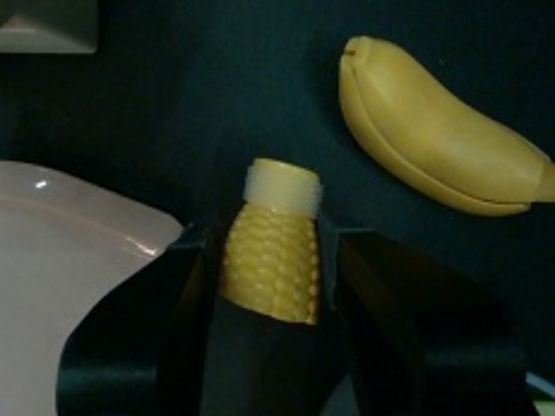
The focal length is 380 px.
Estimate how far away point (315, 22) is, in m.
0.164
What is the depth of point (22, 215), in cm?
16.8
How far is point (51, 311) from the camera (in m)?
0.171
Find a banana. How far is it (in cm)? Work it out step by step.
Location: (440, 121)
Endpoints: (339, 70), (530, 208)
Size in the image = sqrt((530 - 339)**2 + (208 - 70)**2) = 236 px
Real size ~ 8.2 cm
Distance from the camera = focal length * real size / size in the image = 380 * 8.2 / 236 = 13.2 cm
